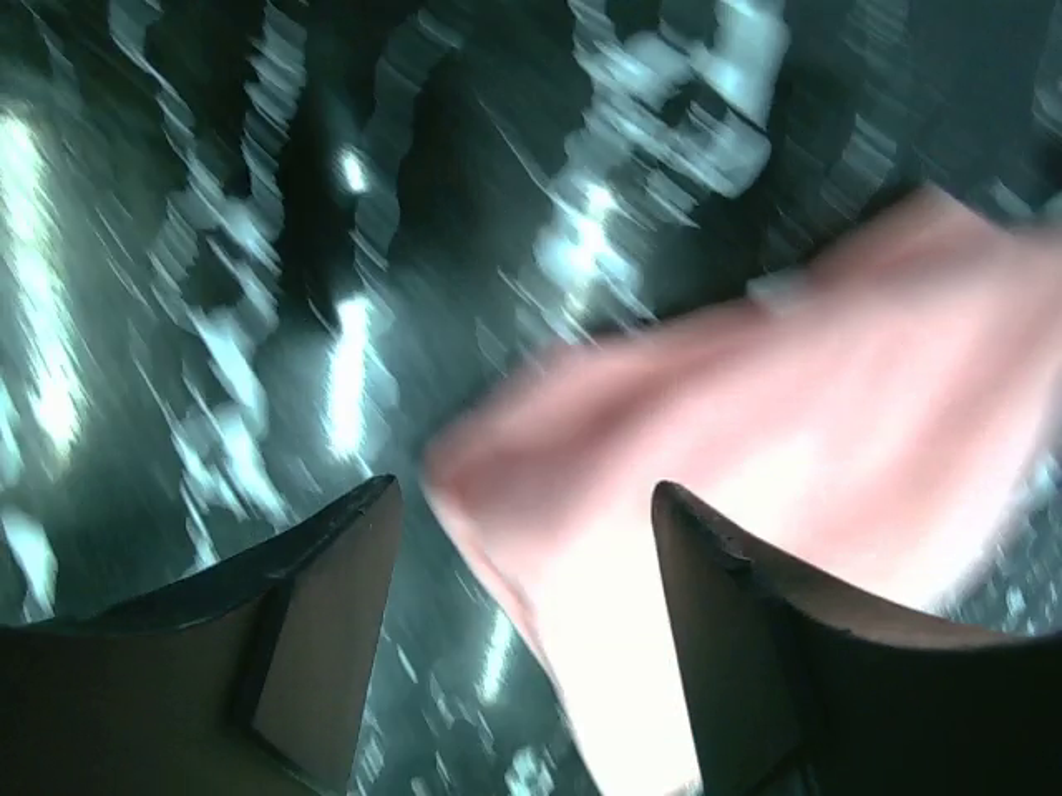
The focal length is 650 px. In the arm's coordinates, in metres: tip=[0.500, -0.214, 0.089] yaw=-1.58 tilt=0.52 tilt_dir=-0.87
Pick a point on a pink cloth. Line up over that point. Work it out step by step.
Pink cloth: pixel (865, 418)
Going straight down, the gripper lands at: (442, 364)
Error right in the image ≈ 0.136 m
Error up in the image ≈ -0.025 m
Image right, in the arm's axes = (cos(yaw), sin(yaw)) = (cos(-1.58), sin(-1.58)) = (-0.009, -1.000)
Image up, in the arm's axes = (-sin(yaw), cos(yaw)) = (1.000, -0.009)
Move = error right · image right + error up · image up = 0.136 · (-0.009, -1.000) + (-0.025) · (1.000, -0.009) = (-0.026, -0.136) m
Goal = tip + move = (0.500, -0.214) + (-0.026, -0.136) = (0.474, -0.350) m
Length of the move = √((-0.026)² + (-0.136)²) = 0.138 m
Lined up before moving (within 0.02 m)? 0.138 ≥ 0.02, so no
